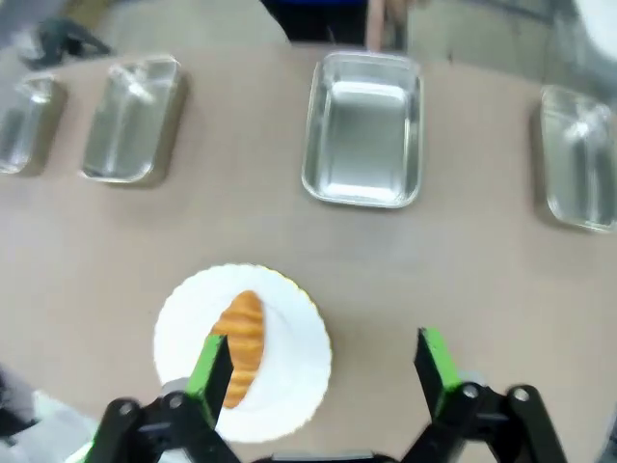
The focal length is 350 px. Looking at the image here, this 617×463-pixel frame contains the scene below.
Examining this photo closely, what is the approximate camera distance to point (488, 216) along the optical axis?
0.36 m

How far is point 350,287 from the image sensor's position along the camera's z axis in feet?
1.26

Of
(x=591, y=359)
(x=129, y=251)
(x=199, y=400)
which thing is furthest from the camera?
(x=129, y=251)

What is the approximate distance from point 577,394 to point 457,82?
416 millimetres

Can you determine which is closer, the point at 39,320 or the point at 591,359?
the point at 591,359

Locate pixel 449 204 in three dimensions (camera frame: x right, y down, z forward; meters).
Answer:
(0.164, -0.042, 0.369)

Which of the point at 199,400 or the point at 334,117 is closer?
the point at 199,400

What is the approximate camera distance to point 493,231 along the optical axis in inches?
13.96

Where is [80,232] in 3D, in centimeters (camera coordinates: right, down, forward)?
(-32.9, -1.4, 44.9)

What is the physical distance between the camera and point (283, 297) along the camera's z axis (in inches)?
14.61

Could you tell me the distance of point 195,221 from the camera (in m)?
0.42

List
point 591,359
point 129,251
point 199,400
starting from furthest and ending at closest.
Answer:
1. point 129,251
2. point 591,359
3. point 199,400

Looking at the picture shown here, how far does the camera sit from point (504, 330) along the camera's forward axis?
1.118 feet

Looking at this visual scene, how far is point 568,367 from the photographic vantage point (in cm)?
31.3

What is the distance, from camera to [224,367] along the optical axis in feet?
0.41

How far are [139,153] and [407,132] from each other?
0.34 metres

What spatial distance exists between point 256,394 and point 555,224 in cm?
39.3

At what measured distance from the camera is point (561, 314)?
32.4 centimetres

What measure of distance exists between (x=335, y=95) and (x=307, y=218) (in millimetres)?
151

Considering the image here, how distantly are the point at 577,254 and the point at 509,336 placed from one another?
131mm

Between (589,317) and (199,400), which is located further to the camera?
(589,317)

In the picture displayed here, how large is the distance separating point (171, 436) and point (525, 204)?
0.41 meters

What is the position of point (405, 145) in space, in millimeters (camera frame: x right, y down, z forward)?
(114, -108, 371)
